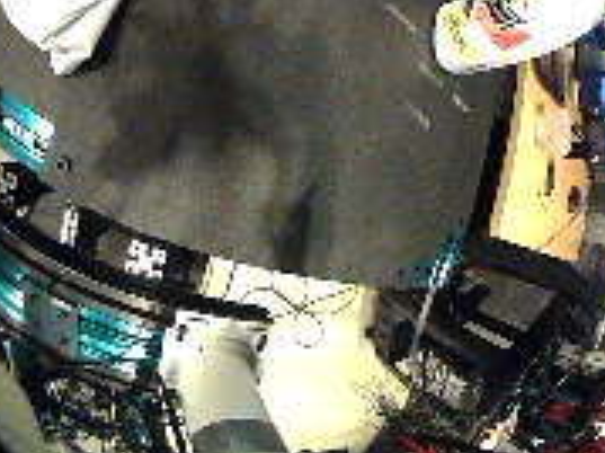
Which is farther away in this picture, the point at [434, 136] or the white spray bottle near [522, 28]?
The point at [434, 136]
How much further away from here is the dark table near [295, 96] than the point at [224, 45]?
3.4 centimeters
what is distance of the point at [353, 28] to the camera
20.6 centimeters
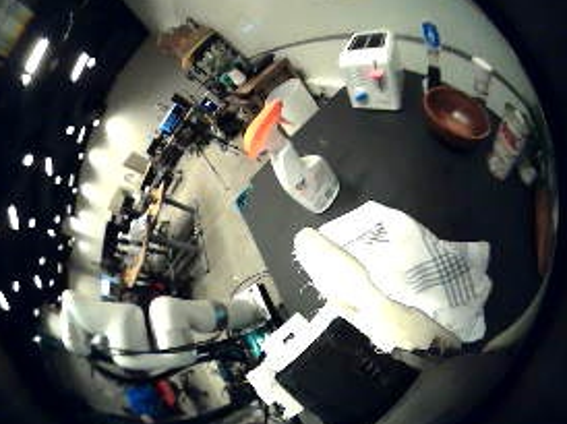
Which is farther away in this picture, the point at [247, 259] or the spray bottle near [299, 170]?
The point at [247, 259]
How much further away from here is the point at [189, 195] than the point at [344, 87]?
232.2 centimeters
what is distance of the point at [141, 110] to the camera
298.4 centimeters
